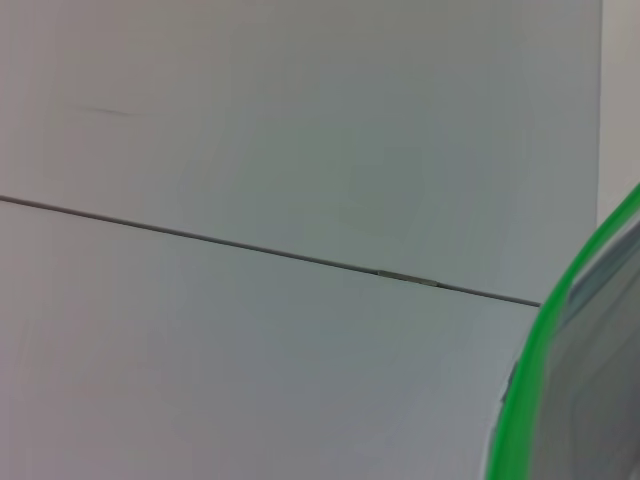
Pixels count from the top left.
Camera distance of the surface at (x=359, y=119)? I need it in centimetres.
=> Estimated at 48 centimetres.
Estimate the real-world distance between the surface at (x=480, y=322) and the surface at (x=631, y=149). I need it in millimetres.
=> Somewhere around 187 millimetres.
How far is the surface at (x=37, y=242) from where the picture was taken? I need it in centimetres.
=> 44 centimetres.
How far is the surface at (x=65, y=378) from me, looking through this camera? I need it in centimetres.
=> The surface at (x=65, y=378) sits about 41 centimetres away.
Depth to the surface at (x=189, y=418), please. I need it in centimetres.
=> Roughly 40 centimetres from the viewpoint.
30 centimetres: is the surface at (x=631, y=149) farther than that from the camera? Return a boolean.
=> true
